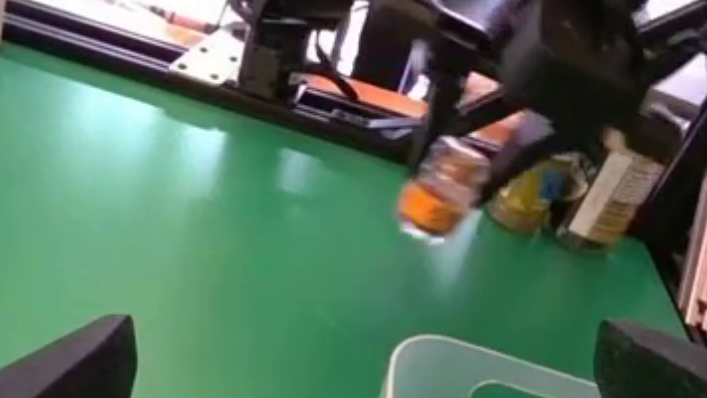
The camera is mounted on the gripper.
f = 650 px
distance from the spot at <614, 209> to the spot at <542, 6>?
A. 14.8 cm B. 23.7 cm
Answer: B
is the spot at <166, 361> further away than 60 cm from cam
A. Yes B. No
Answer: B
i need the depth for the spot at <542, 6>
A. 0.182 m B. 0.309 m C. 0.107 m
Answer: B
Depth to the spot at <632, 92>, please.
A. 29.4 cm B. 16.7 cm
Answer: A
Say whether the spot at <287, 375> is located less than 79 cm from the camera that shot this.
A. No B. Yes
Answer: B
